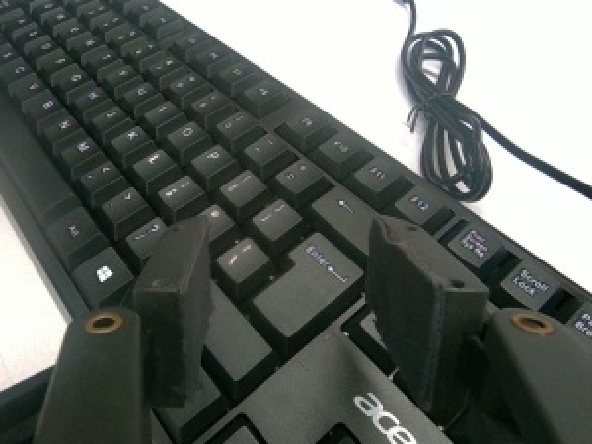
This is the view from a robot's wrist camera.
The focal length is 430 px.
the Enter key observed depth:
5.3 inches
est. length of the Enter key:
1.4 inches
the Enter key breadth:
0.8 inches
